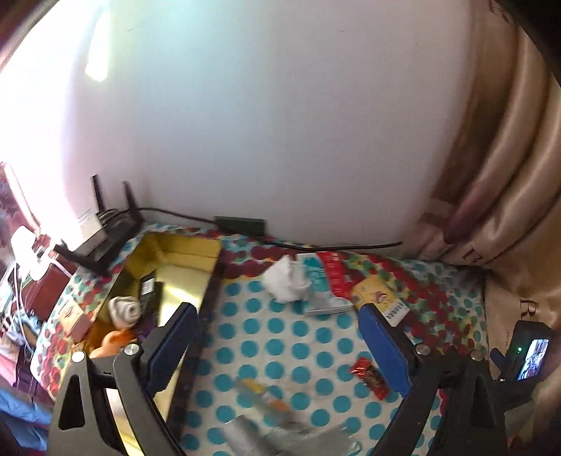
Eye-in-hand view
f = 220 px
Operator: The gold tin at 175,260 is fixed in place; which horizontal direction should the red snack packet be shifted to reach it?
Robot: left
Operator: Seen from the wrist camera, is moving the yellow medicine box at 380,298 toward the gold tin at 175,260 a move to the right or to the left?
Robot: left
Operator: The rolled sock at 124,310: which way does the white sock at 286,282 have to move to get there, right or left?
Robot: left
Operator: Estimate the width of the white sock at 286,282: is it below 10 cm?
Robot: yes
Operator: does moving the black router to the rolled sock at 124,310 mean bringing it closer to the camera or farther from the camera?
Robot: closer
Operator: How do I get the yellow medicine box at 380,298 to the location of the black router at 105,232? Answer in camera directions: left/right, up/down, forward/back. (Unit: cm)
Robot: left 52.6 cm / up 10.4 cm / forward 7.5 cm
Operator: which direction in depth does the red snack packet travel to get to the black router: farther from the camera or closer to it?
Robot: farther
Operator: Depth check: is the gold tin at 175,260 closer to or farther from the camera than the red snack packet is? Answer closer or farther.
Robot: farther
